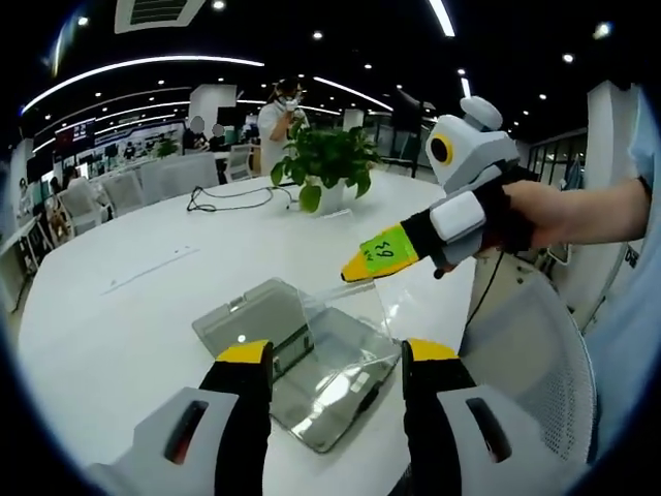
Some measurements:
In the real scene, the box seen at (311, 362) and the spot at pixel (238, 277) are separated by 226 mm, point to point.
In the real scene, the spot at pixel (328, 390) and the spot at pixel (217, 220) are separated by 590 mm, point to point.
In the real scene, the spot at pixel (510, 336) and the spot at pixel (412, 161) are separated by 1958 mm, point to point.
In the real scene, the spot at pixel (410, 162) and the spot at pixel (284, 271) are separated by 1861 mm, point to point.
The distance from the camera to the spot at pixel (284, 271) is 419 mm.
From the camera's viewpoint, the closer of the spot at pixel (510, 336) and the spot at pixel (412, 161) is the spot at pixel (510, 336).
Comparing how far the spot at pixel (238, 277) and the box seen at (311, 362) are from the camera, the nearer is the box seen at (311, 362).
